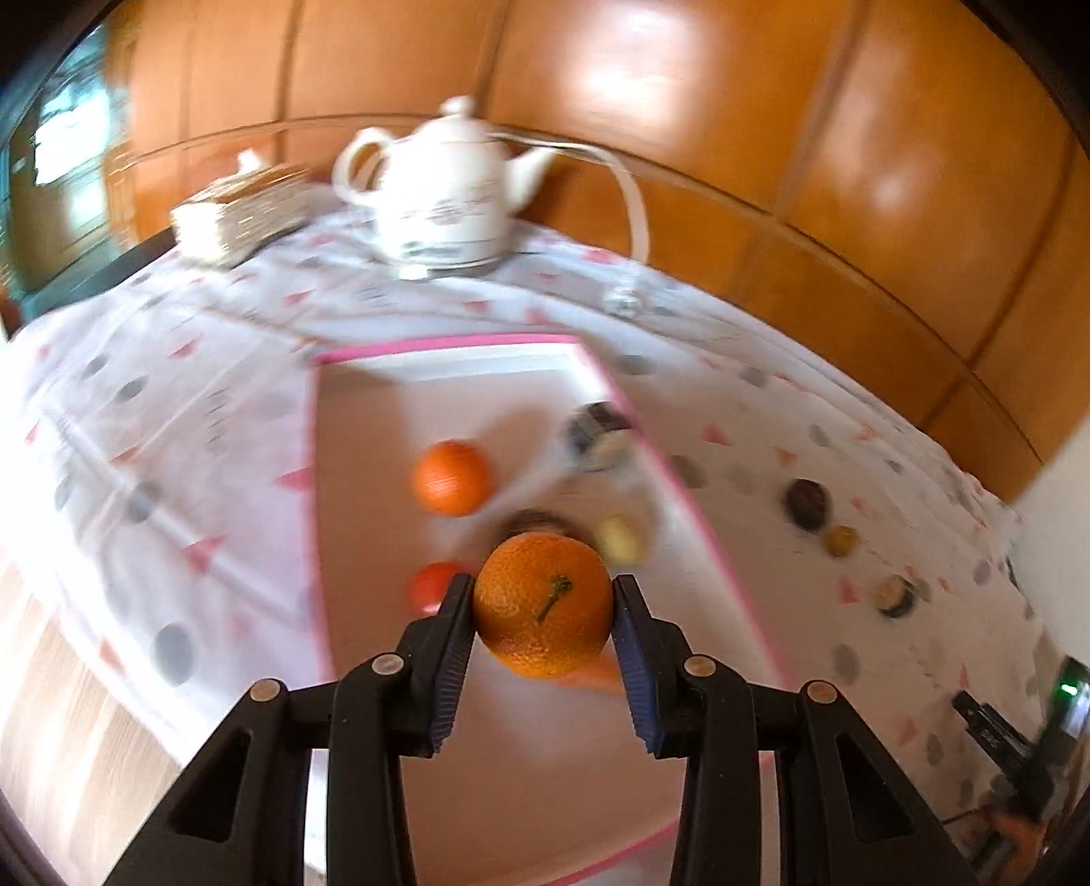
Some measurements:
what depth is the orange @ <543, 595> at 9.6 cm
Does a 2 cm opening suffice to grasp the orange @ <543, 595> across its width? no
